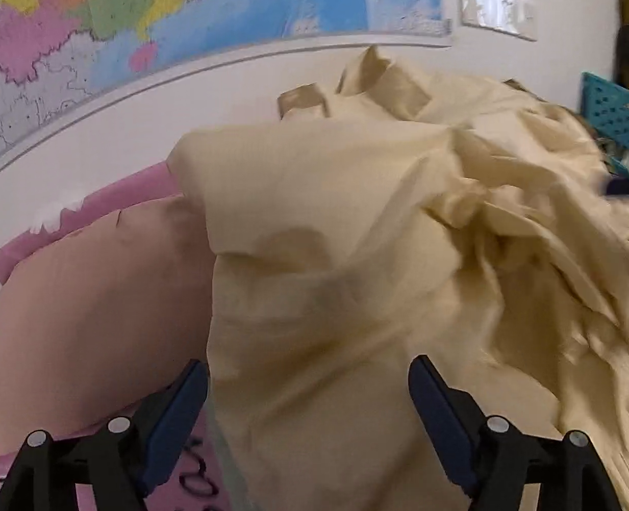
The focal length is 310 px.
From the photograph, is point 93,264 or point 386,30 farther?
point 386,30

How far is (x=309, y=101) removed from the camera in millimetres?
330

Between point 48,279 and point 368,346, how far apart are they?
0.224 meters

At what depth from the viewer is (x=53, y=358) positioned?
0.473 ft

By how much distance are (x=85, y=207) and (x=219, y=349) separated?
12.92 inches

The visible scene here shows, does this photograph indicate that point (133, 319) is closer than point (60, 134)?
Yes

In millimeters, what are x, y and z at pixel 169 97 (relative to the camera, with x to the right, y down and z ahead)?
(-166, -188, 306)

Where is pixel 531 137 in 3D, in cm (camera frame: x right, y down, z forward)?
(23.4, -13.1, 26.4)

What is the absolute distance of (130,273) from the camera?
19.2 centimetres

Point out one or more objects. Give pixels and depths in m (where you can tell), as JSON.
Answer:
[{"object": "wall map", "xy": [152, 5]}, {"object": "pink bed sheet", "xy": [111, 204]}, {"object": "beige pillow", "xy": [91, 316], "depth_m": 0.164}, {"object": "teal basket", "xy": [616, 107]}, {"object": "large cream garment", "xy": [381, 235]}]

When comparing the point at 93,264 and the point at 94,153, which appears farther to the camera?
the point at 94,153

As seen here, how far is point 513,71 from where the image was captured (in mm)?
462

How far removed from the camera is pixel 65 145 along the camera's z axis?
273mm

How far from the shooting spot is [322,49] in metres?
0.341

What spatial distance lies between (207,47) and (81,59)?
149mm

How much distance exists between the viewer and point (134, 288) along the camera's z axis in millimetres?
185

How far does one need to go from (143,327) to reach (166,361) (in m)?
0.027

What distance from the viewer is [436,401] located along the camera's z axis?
0.276ft
